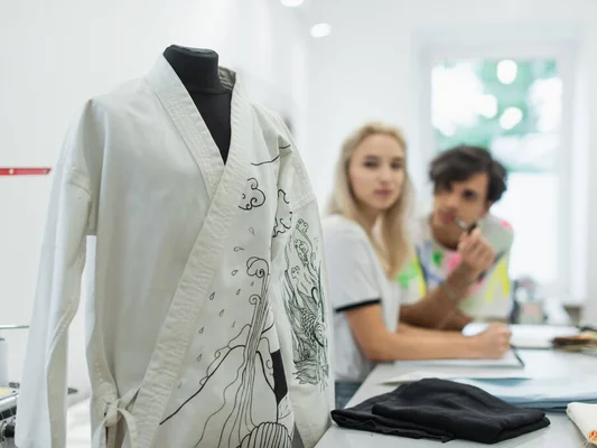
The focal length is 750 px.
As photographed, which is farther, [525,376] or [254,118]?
[525,376]

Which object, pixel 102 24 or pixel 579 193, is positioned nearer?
pixel 102 24

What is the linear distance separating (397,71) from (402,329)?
2.34 meters

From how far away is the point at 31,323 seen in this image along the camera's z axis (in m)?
1.16

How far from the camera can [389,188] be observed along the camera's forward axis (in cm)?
219

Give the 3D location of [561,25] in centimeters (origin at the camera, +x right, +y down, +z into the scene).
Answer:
(150, -113, 427)

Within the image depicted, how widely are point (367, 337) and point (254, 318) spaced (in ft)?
2.78

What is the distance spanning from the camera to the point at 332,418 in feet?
4.66

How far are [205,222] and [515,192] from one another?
3.70m

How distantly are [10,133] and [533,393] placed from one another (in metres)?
1.21

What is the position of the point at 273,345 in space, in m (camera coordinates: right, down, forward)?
(-0.04, 0.20, 1.24)

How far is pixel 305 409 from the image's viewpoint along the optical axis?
133 centimetres

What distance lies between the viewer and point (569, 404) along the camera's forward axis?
1438 millimetres

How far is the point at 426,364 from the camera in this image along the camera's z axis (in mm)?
2023

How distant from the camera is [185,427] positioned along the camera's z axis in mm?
1146

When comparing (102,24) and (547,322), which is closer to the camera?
(102,24)

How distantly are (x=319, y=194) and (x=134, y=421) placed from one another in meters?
3.30

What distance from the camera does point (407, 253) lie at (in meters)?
2.36

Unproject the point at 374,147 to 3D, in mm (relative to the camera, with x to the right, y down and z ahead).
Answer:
(223, -225, 2203)

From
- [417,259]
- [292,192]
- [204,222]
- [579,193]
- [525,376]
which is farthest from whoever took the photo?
[579,193]

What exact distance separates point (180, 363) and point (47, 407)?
0.20 meters

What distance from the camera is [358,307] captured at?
2000 millimetres

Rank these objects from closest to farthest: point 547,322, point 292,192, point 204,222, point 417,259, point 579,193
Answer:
point 204,222 < point 292,192 < point 417,259 < point 547,322 < point 579,193
